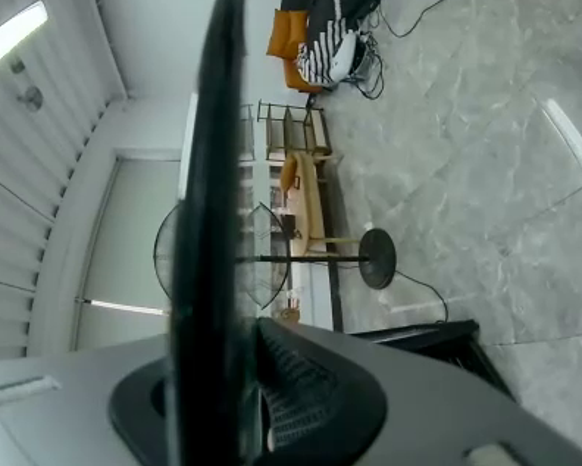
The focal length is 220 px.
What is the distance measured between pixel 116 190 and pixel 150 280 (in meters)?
1.181

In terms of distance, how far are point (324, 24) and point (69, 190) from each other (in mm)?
3028

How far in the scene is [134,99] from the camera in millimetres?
2312

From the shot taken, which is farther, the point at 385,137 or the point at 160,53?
the point at 160,53

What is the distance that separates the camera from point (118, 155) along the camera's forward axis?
7.016ft

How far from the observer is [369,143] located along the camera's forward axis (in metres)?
1.608

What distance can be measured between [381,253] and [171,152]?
2422mm

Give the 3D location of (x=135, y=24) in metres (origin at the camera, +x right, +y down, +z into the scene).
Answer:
(-1.693, -2.375, 1.482)

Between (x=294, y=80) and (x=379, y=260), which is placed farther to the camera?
(x=294, y=80)

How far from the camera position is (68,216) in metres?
1.561

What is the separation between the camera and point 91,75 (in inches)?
63.48

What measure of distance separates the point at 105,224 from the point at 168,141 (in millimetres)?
1213

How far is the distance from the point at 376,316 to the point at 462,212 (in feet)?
3.046

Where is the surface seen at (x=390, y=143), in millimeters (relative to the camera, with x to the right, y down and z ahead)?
(676, -580, 1373)

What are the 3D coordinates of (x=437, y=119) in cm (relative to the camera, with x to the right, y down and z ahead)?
(77.0, -55.3, 97.1)

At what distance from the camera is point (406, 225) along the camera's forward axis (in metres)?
1.273

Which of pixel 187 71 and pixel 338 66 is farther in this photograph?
pixel 187 71

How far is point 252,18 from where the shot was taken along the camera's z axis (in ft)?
5.732

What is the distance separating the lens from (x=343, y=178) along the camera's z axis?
206.9cm

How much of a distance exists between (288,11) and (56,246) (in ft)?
10.961

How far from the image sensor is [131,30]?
1528mm
